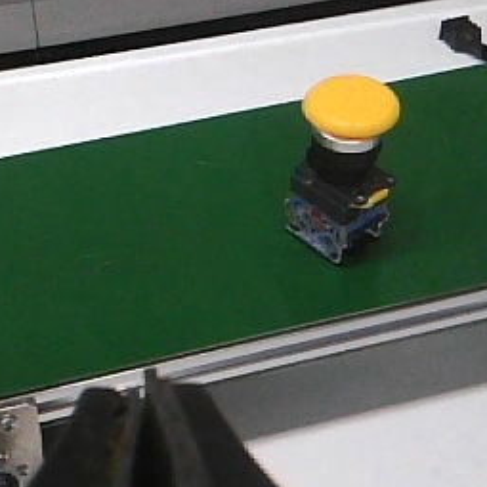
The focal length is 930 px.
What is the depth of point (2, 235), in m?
0.436
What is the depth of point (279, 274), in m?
0.409
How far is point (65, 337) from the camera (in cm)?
39.0
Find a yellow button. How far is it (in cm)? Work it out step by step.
Location: (354, 107)
Opposite edges: (302, 106), (398, 106)
Apparent size = 398 - 302 = 96 px
Actual size ≈ 3.7 cm
Distance from the camera = focal length × actual size / apparent size = 930 × 3.7 / 96 = 35.8 cm
